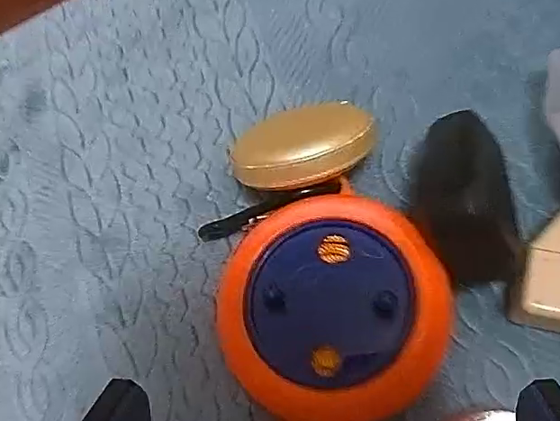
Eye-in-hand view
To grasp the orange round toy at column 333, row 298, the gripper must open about 72mm.
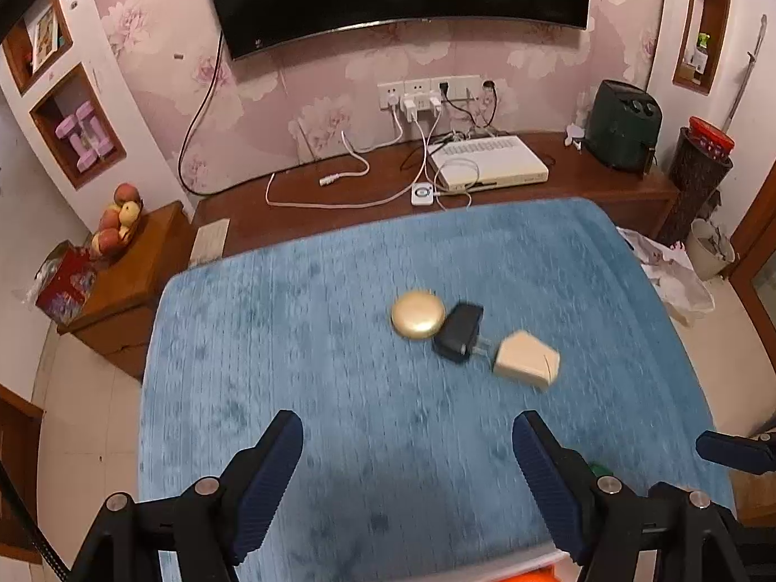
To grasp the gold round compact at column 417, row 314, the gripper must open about 55mm.
